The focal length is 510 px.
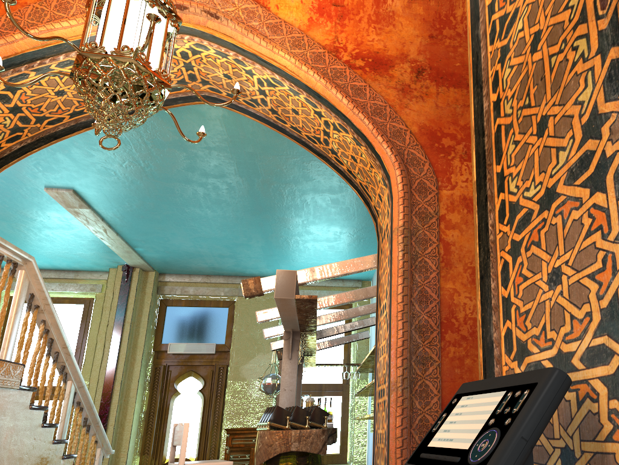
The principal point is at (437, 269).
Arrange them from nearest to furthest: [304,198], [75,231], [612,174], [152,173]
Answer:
[612,174]
[152,173]
[304,198]
[75,231]

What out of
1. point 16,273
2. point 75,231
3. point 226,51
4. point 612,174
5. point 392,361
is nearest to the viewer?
point 612,174

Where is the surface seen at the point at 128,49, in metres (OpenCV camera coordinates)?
(-1.64, -1.16, 2.73)

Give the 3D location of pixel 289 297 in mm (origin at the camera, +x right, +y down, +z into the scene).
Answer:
(-1258, 245, 4501)

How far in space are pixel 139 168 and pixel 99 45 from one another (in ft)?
14.0

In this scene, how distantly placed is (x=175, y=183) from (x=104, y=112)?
4551 mm

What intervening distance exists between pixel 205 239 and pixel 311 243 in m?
1.81

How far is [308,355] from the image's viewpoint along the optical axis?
8.05 meters

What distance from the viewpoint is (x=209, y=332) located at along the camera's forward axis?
1096 cm

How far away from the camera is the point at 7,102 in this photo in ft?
13.4

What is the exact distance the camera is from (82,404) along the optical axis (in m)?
7.09

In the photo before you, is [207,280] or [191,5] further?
[207,280]

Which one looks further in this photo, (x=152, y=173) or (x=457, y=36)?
(x=152, y=173)

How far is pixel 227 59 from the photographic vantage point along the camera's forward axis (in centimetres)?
442

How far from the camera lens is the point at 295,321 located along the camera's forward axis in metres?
5.46

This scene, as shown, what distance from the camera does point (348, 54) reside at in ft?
14.2

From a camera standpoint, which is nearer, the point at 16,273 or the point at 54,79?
the point at 54,79

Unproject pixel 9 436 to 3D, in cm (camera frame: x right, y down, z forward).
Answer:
(-435, 172, 532)

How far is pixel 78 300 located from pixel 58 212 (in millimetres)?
3583

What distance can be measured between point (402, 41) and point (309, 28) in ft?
2.55

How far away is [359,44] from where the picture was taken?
4.36 m

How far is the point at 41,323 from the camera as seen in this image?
603 cm

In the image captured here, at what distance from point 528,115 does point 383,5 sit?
3.55 m
